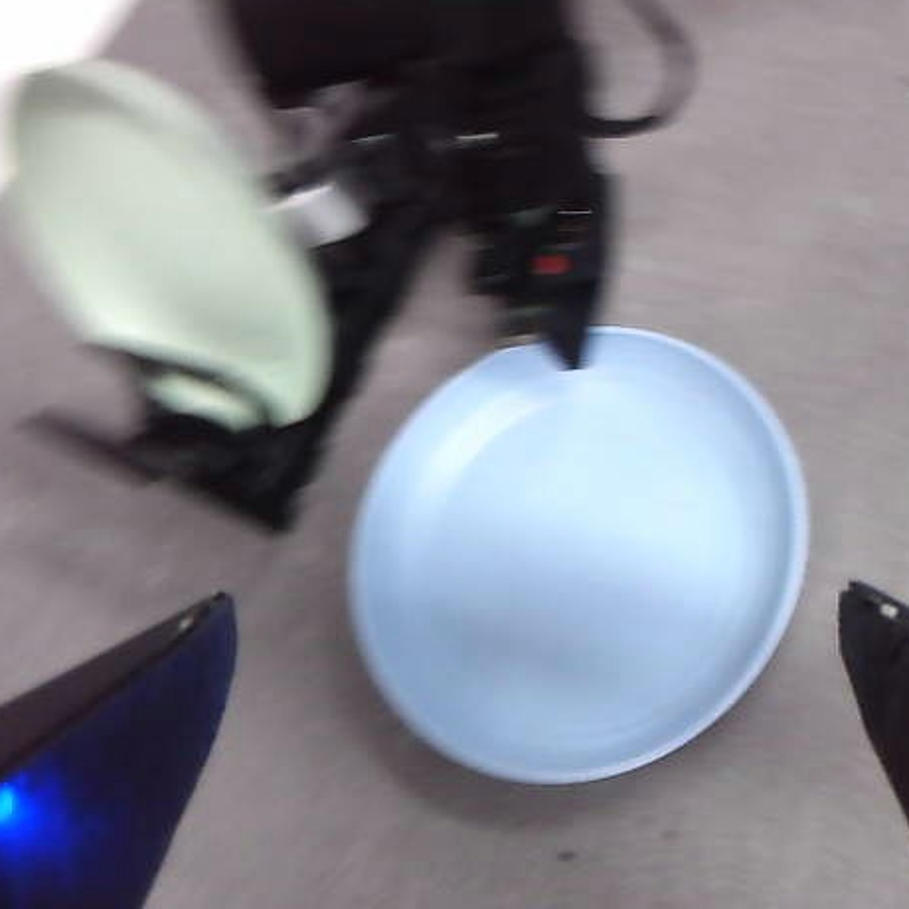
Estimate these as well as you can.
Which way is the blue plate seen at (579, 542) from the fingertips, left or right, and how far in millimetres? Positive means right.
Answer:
17
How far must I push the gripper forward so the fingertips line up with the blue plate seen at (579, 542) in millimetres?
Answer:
262
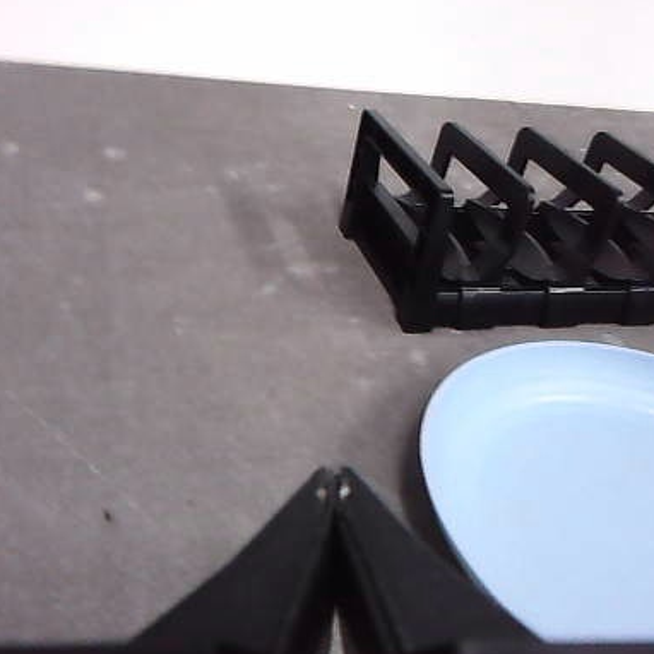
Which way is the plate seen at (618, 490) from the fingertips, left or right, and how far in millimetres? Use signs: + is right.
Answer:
117
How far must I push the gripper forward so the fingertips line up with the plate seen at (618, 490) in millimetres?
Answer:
174
